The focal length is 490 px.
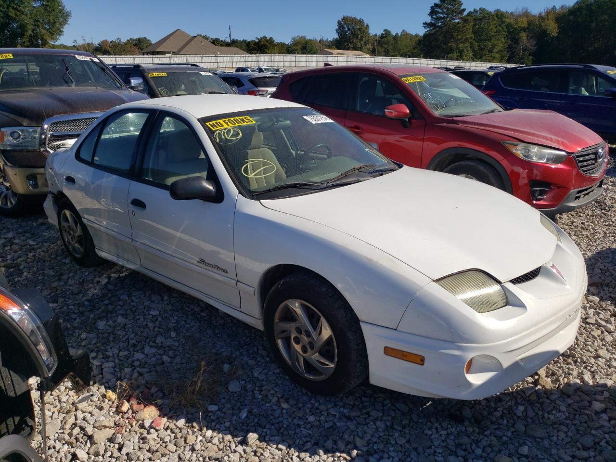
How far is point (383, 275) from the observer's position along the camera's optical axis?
236 centimetres

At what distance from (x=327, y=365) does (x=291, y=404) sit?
34 centimetres

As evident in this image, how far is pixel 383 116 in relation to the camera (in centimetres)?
591

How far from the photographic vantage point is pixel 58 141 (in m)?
5.52

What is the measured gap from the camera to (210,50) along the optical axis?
71250 mm

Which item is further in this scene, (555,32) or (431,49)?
(431,49)

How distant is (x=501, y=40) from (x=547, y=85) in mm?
69986

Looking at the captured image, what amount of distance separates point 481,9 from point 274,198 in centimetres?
8673

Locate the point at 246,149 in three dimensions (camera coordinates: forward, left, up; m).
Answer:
(3.29, 0.42, 0.55)

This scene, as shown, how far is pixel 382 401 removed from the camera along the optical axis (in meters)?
2.80

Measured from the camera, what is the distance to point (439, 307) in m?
2.25

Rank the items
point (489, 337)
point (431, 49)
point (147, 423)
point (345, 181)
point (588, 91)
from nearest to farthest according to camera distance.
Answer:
point (489, 337)
point (147, 423)
point (345, 181)
point (588, 91)
point (431, 49)

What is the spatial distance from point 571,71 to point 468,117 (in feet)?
19.2

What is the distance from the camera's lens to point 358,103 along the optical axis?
622 centimetres

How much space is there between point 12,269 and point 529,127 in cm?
540

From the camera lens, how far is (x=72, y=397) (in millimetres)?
2926

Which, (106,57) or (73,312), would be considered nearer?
(73,312)

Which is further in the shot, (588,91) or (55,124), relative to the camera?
(588,91)

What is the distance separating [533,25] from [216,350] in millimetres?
83177

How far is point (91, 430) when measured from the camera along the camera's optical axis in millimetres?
2645

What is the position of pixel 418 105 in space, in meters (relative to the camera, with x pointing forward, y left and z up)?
(5.68, -1.28, 1.45)

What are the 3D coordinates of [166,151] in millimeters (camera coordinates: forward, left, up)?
(3588, 1034, 583)

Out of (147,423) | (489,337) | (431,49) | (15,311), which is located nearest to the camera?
(15,311)
